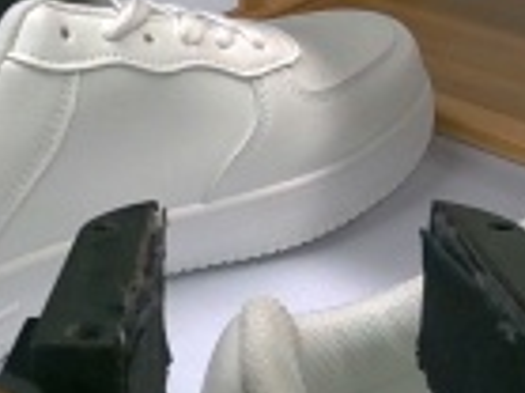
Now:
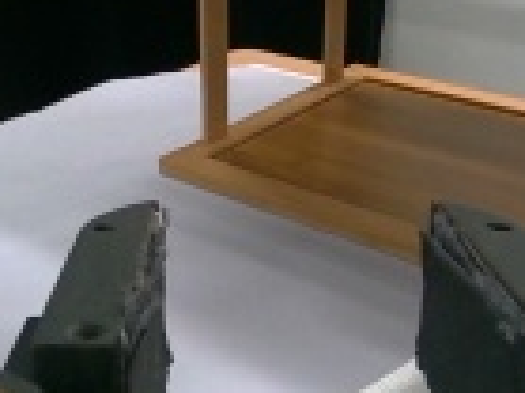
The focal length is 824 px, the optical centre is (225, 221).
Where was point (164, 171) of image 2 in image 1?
hidden
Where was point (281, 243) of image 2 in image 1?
hidden
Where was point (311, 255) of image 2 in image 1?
hidden
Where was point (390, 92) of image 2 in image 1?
out of view
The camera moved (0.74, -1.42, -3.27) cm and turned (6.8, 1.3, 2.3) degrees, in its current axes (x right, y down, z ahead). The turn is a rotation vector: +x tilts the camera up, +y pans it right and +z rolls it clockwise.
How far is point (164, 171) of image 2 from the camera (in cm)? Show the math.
Match in image 1: hidden, so can't triangulate
Depth ~ 51.0 cm
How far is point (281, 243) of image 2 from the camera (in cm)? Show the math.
Match in image 1: hidden, so can't triangulate
Depth ~ 43.6 cm
